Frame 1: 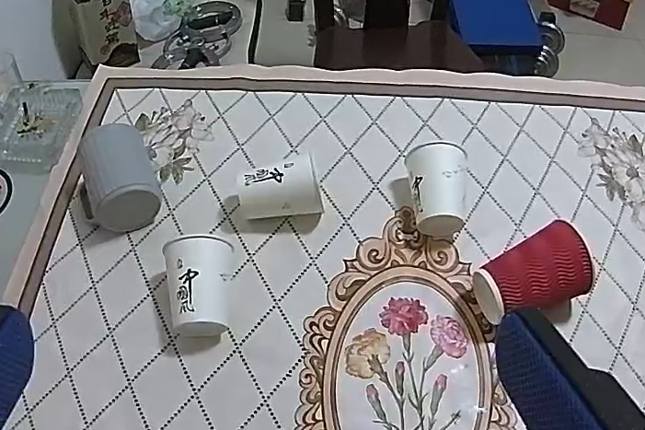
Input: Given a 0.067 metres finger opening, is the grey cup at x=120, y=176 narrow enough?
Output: No
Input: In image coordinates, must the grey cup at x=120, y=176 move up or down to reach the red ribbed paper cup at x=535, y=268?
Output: down
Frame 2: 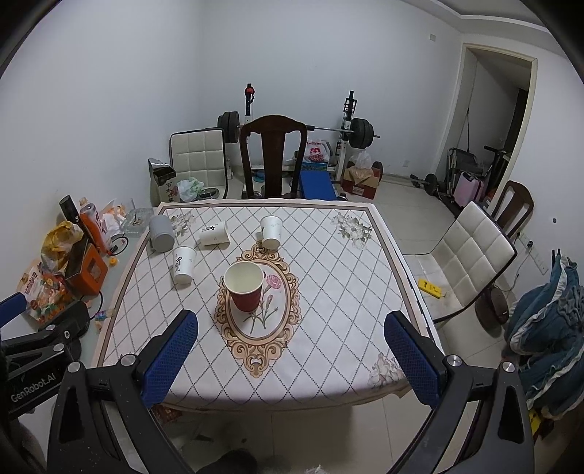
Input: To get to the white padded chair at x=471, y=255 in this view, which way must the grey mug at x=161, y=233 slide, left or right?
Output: right
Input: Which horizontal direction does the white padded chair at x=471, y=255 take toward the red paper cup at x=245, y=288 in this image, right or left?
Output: left
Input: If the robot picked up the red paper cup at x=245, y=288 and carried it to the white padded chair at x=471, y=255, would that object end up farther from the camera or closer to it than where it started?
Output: farther
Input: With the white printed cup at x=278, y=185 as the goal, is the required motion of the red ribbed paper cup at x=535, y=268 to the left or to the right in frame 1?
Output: left
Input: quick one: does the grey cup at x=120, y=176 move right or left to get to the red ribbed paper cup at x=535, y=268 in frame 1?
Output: right
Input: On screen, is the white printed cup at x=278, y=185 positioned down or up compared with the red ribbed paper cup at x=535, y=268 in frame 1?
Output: up
